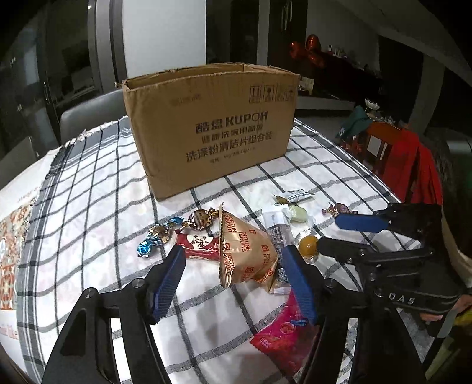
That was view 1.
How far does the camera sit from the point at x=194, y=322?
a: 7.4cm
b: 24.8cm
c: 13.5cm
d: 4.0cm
c
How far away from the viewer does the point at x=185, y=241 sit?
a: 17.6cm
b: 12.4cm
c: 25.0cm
a
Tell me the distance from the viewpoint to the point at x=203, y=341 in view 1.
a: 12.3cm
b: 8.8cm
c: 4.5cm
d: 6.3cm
a
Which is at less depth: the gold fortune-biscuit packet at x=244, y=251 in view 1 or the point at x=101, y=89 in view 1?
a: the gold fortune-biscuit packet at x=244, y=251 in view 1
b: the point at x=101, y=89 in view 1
a
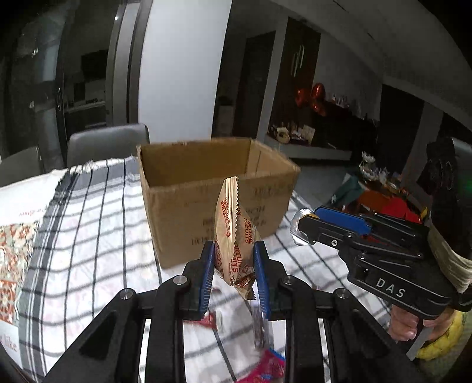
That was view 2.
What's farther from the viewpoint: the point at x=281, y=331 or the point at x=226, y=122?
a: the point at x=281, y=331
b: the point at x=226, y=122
b
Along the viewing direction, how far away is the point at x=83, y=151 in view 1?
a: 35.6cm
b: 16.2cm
a
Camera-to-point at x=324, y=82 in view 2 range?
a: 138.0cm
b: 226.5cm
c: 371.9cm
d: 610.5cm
b
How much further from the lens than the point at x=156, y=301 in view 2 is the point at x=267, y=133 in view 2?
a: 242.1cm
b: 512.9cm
a
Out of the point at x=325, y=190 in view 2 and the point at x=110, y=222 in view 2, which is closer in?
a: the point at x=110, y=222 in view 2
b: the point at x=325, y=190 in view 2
a
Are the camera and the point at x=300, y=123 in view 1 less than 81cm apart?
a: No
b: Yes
b
